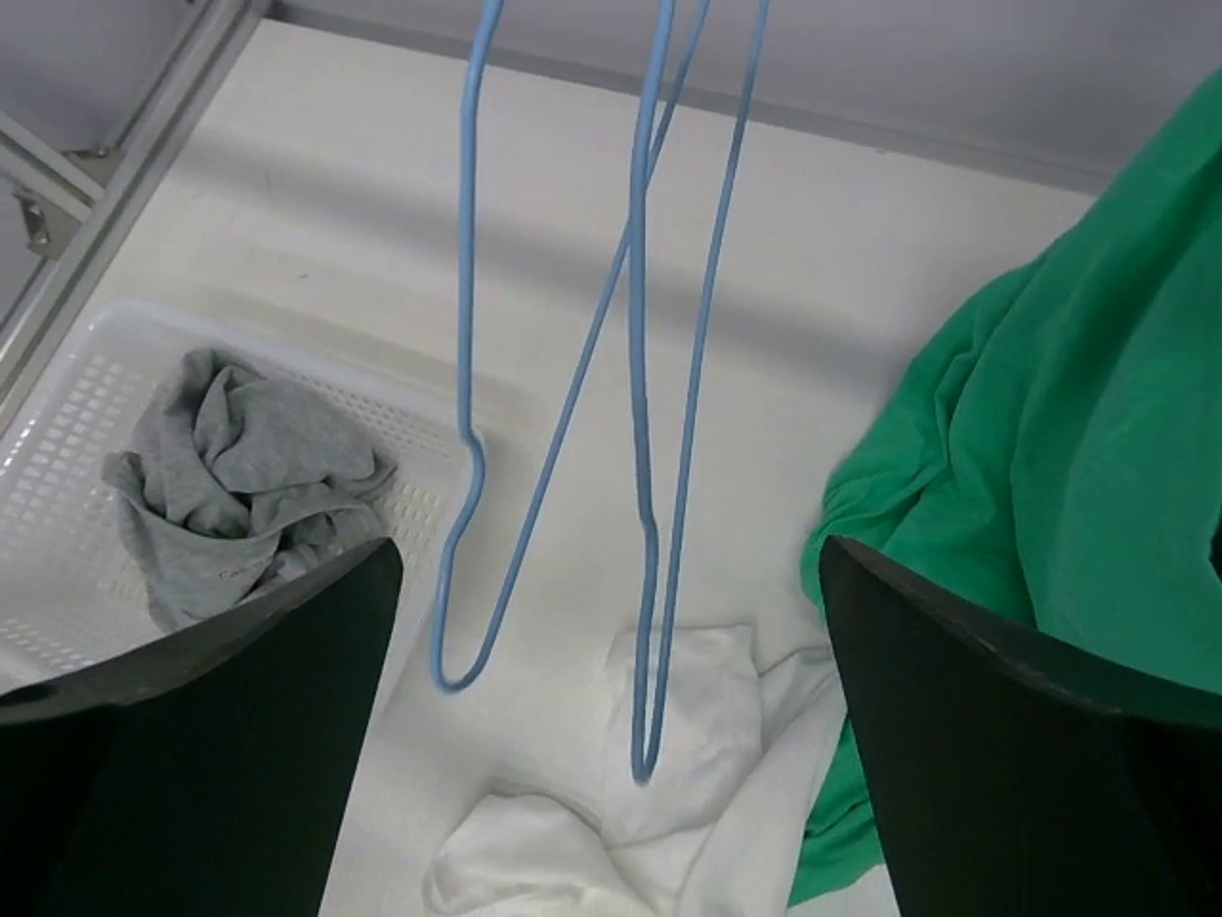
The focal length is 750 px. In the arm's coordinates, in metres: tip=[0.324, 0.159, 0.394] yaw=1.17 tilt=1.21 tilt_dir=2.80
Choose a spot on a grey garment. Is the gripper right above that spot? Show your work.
Grey garment: pixel (243, 482)
Going straight down, the gripper lands at: (701, 668)
Offset right in the picture ≈ -0.289 m
Offset up in the picture ≈ 0.115 m
Picture right, in the arm's axes = (cos(yaw), sin(yaw)) = (cos(1.17), sin(1.17)) = (0.390, 0.921)
Picture up, in the arm's axes = (-sin(yaw), cos(yaw)) = (-0.921, 0.390)
Move = offset right * picture right + offset up * picture up = -0.289 * (0.390, 0.921) + 0.115 * (-0.921, 0.390) = (-0.219, -0.221) m
Goal = tip + move = (0.324, 0.159) + (-0.219, -0.221) = (0.105, -0.062) m
Distance to move = sqrt((-0.219)^2 + (-0.221)^2) = 0.311 m
Lined up (within 0.02 m)? 0.311 >= 0.02, so no
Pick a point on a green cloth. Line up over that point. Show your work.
Green cloth: pixel (1037, 469)
Going straight down, the gripper lands at: (701, 668)
Offset right in the picture ≈ 0.187 m
Offset up in the picture ≈ 0.091 m
Picture right, in the arm's axes = (cos(yaw), sin(yaw)) = (cos(1.17), sin(1.17)) = (0.390, 0.921)
Picture up, in the arm's axes = (-sin(yaw), cos(yaw)) = (-0.921, 0.390)
Move = offset right * picture right + offset up * picture up = 0.187 * (0.390, 0.921) + 0.091 * (-0.921, 0.390) = (-0.011, 0.208) m
Goal = tip + move = (0.324, 0.159) + (-0.011, 0.208) = (0.313, 0.367) m
Distance to move = sqrt((-0.011)^2 + 0.208^2) = 0.208 m
Lined up already (within 0.02 m)? 0.208 >= 0.02, so no
